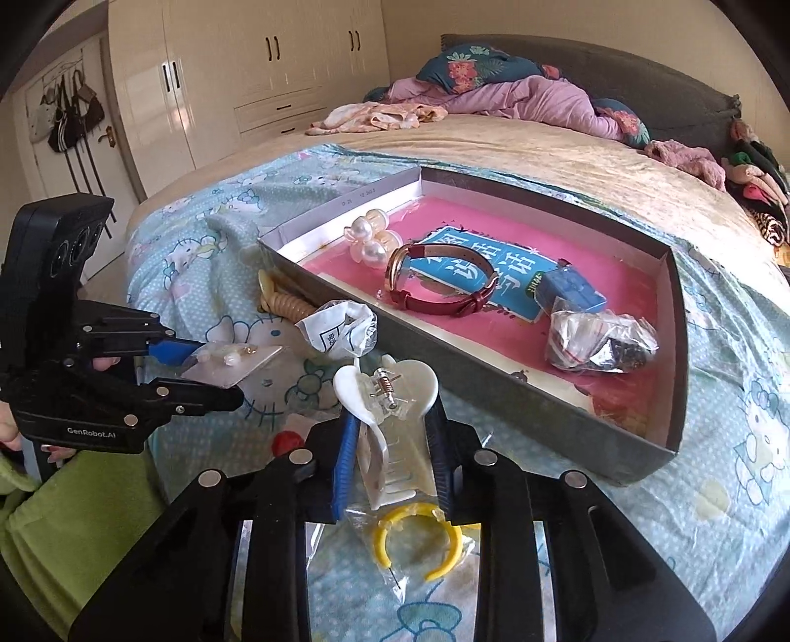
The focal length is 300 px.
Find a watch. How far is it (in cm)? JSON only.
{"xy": [396, 275], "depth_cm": 19.1}
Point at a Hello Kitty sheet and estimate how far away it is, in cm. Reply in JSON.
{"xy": [198, 282], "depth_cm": 26.3}
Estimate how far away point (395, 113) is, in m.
0.928
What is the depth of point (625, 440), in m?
0.089
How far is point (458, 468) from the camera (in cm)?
7.3
